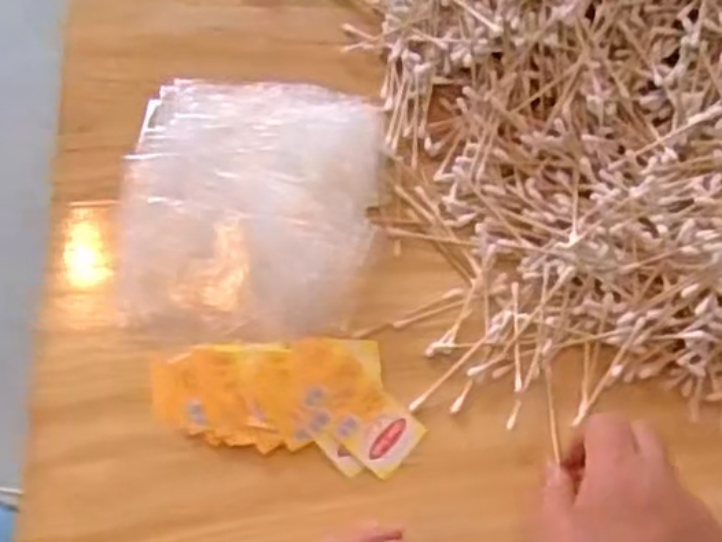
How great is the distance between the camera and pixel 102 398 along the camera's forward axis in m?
0.501

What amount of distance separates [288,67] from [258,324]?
20.2 cm

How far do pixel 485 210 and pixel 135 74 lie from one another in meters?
0.257

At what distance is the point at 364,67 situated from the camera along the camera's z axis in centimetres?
63.4

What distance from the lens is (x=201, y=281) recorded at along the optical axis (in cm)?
53.2

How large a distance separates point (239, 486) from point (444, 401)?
12.2 cm

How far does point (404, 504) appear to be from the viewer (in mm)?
492

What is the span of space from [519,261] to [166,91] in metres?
0.258

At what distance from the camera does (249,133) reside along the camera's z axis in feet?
1.872

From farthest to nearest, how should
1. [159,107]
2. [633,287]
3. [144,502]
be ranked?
[159,107] → [633,287] → [144,502]

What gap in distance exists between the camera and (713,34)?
0.571 meters

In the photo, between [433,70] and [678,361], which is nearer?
[678,361]

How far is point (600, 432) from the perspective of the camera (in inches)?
18.26

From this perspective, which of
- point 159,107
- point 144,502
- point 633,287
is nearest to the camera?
point 144,502

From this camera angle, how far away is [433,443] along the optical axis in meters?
0.508

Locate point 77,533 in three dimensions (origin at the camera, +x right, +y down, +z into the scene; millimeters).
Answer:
(-145, 134, 469)

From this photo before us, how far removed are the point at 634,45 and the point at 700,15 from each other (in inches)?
1.65

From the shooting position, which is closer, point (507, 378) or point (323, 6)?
point (507, 378)

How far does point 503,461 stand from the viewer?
50.1cm

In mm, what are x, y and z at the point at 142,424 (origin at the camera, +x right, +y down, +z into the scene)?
(-119, 84, 499)

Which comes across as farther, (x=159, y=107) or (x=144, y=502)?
(x=159, y=107)

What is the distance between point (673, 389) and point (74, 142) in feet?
1.324

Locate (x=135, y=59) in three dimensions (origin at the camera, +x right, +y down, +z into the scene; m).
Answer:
(-0.155, -0.145, 0.633)
